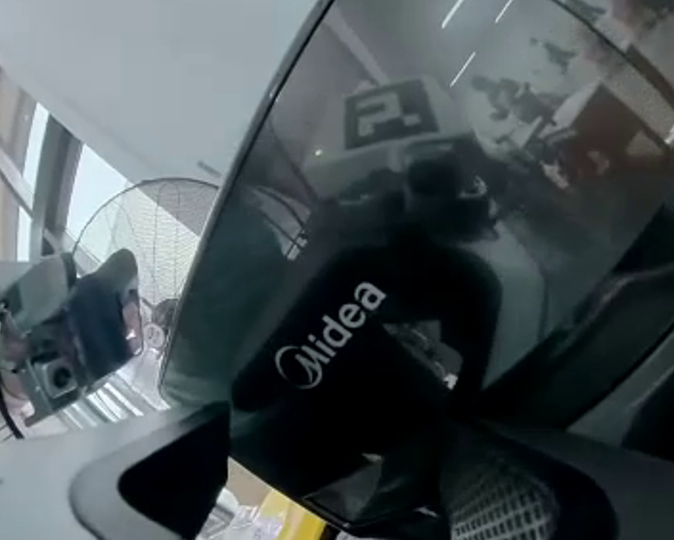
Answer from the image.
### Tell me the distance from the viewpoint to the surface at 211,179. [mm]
That's 820 mm.

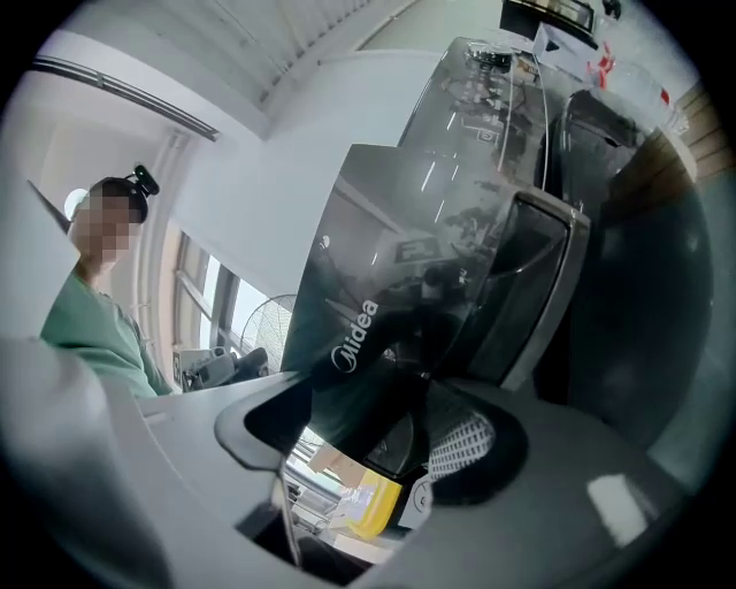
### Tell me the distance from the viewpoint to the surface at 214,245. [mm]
That's 1272 mm.

